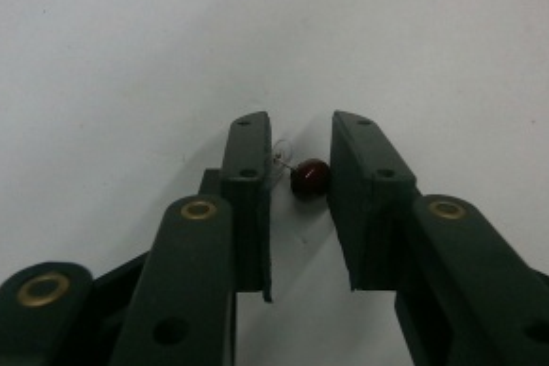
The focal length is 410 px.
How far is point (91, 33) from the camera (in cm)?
11.9
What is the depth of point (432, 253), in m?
0.07
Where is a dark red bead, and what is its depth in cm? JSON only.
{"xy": [312, 172], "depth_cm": 10.4}
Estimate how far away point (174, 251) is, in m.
0.07
